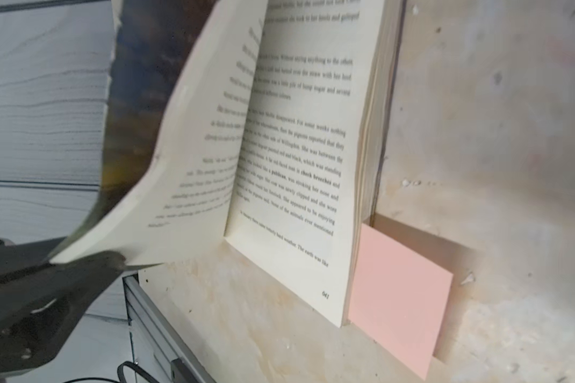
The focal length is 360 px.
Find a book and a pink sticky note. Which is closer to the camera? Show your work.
Book: at (280, 170), depth ≈ 23.1 cm
Pink sticky note: at (401, 287), depth ≈ 17.4 cm
Depths: 17.4 < 23.1
Closer to the camera: pink sticky note
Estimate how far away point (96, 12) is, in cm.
42.4
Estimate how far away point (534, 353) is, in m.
0.134
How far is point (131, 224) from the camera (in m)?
0.161
